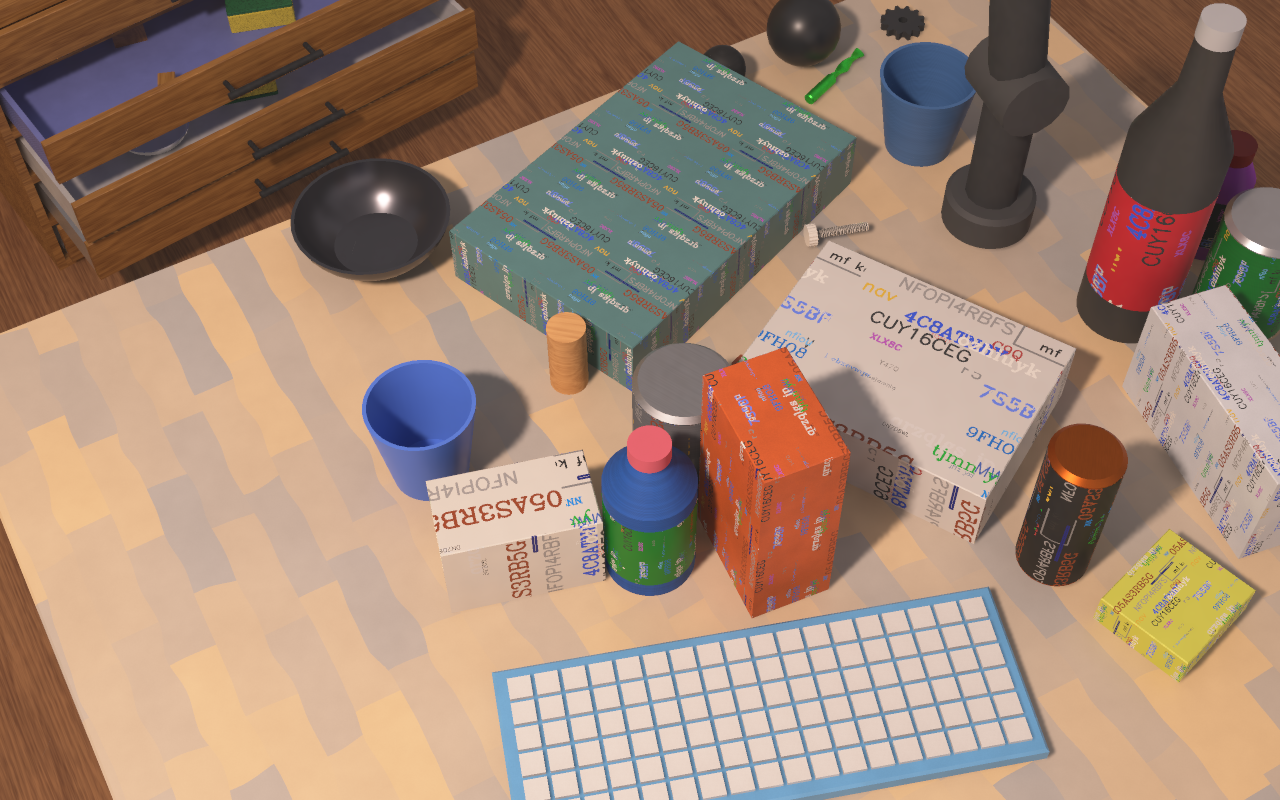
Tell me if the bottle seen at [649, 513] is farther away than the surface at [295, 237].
no
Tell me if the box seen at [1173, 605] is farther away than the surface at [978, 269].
no
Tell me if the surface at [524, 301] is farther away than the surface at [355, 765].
yes
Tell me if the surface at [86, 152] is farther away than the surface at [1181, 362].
yes
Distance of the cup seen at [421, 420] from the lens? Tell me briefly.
1.26 metres, roughly.
